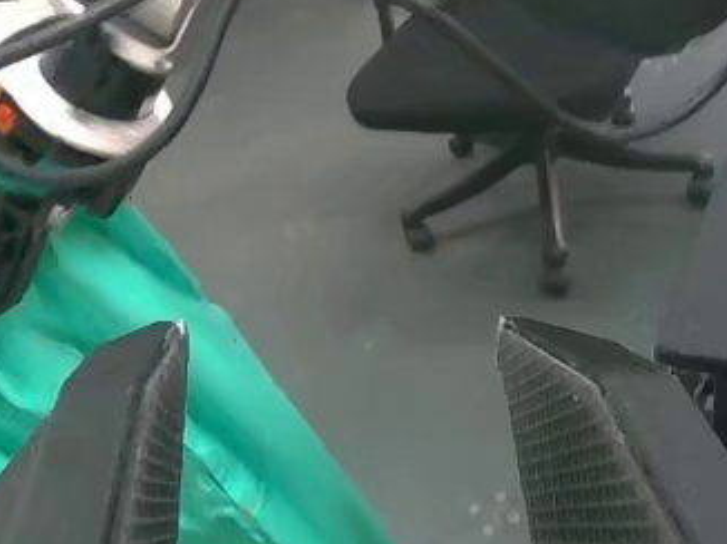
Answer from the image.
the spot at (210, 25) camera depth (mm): 299
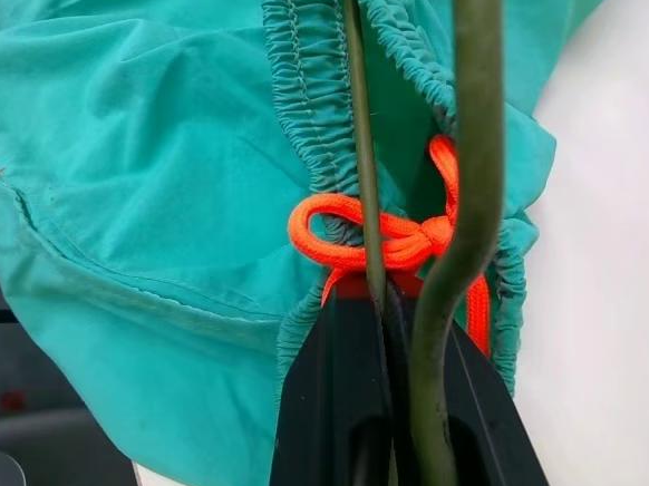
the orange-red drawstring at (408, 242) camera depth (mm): 93
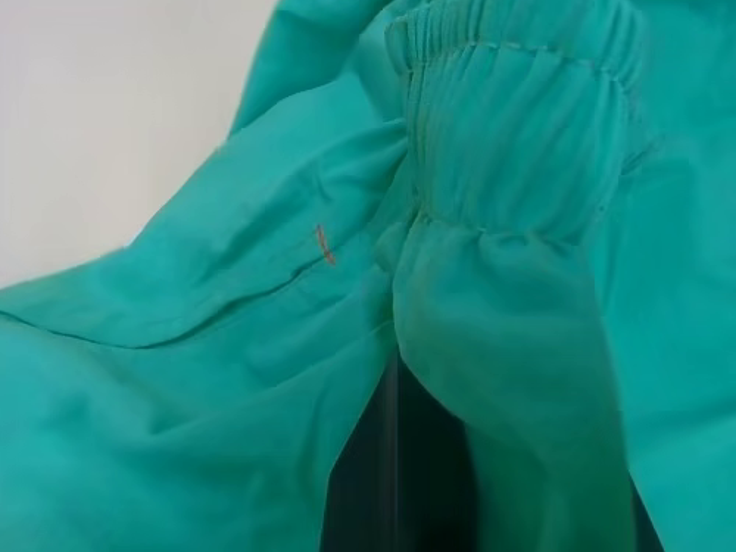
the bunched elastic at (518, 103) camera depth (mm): 67
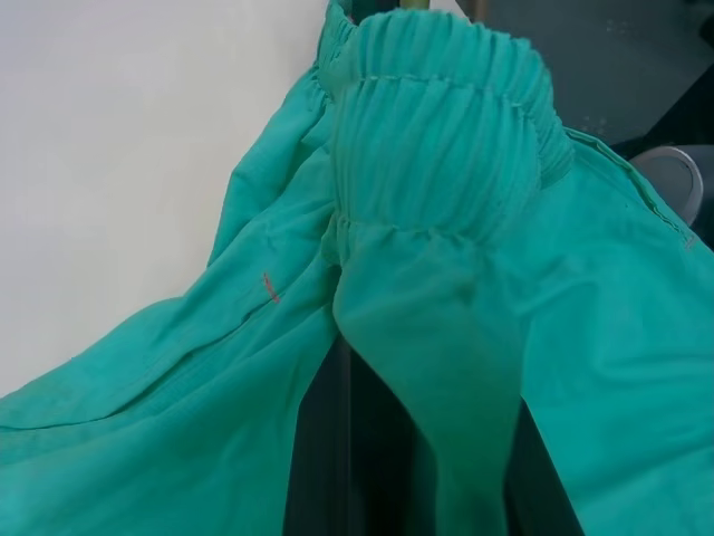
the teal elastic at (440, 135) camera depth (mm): 66
